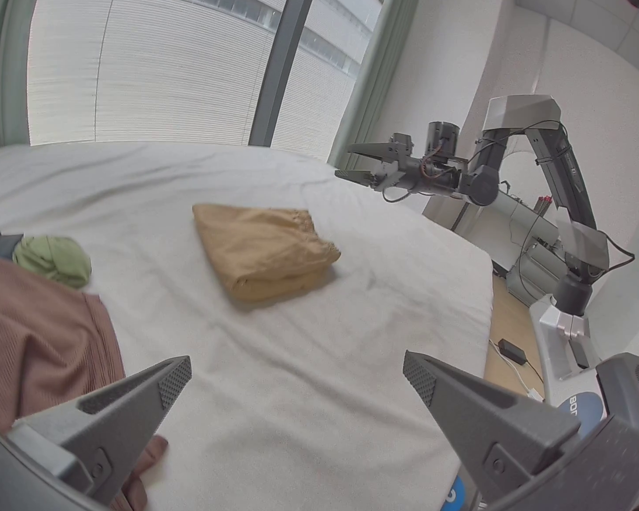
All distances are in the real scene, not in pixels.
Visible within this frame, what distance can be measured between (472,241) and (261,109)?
99.55 inches

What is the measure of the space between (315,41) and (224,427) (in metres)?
1.93

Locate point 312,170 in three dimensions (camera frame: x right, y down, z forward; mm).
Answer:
(-30, -451, 1169)

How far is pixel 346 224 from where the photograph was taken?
0.69 m

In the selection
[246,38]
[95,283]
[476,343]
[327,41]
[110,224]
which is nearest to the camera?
[95,283]

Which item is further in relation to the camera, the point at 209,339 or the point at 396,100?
the point at 396,100

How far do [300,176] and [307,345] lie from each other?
2.755ft

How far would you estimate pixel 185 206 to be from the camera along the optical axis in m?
0.46

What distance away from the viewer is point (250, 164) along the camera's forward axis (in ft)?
3.00

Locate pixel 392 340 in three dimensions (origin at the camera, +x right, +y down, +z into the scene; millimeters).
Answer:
(124, 141, 365)

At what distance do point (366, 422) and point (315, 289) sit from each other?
22.7 cm

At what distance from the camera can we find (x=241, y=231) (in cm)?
38.0

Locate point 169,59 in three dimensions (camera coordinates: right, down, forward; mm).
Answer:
(-728, -986, 749)

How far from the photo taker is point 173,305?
266 millimetres

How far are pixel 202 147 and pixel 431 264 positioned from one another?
42.29 inches

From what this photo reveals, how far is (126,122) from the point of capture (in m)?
0.77

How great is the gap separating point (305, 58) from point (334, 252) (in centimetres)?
154.2

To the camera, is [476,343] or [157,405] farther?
[476,343]

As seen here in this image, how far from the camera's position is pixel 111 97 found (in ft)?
2.13

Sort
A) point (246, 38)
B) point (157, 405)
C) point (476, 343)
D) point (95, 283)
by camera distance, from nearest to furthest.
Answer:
point (157, 405) < point (95, 283) < point (476, 343) < point (246, 38)

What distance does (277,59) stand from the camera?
1134mm

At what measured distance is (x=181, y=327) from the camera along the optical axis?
0.25 meters

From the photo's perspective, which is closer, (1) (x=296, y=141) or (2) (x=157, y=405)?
(2) (x=157, y=405)
